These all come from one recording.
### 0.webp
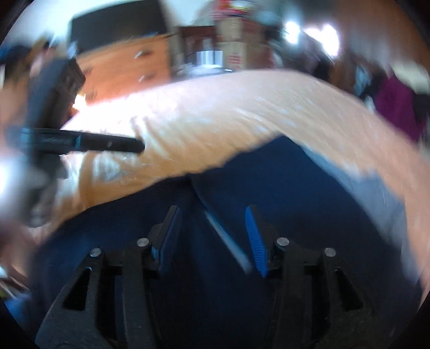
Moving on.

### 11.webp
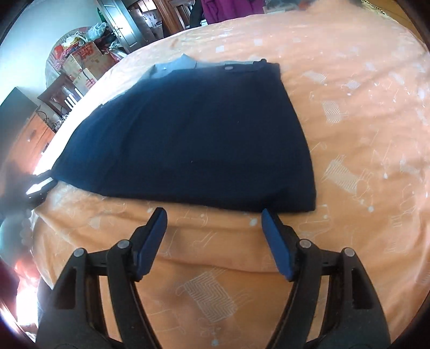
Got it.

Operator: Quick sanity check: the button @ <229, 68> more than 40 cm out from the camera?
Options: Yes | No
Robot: No
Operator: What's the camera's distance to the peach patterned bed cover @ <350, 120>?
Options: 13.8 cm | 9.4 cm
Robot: 13.8 cm
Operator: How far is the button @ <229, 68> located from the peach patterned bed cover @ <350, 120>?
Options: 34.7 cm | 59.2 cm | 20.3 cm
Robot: 20.3 cm
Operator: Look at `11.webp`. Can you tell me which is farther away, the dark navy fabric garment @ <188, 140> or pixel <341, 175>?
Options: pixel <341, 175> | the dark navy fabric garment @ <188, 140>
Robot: the dark navy fabric garment @ <188, 140>
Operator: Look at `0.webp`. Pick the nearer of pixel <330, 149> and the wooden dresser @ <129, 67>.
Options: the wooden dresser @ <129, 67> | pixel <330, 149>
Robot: pixel <330, 149>
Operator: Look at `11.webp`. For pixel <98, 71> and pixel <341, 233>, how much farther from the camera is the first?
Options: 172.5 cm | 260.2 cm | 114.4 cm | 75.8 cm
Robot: 114.4 cm
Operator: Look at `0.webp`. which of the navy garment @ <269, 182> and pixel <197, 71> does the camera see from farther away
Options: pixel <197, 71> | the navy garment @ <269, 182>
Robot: pixel <197, 71>
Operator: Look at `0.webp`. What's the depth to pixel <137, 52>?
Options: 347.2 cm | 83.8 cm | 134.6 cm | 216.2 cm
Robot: 83.8 cm
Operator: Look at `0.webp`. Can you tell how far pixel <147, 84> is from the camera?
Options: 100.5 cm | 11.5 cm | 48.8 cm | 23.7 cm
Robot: 100.5 cm
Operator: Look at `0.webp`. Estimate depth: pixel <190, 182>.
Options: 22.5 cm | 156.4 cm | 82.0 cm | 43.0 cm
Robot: 22.5 cm
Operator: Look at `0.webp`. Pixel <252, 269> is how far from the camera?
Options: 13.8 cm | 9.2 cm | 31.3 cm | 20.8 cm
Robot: 13.8 cm
